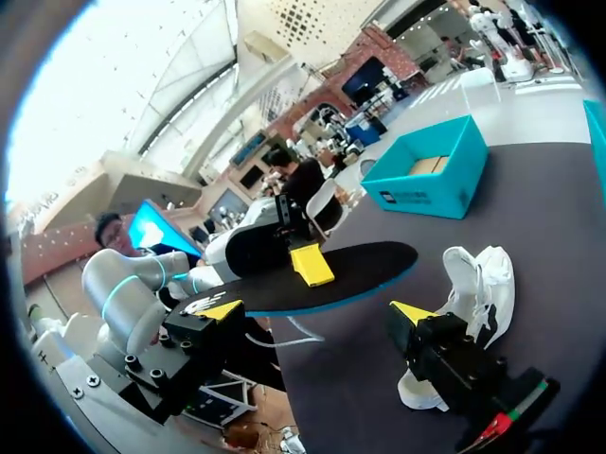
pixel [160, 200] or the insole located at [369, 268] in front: the insole located at [369, 268]
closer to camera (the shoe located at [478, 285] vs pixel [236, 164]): the shoe located at [478, 285]
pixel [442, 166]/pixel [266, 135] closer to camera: pixel [442, 166]
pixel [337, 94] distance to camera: 534 cm
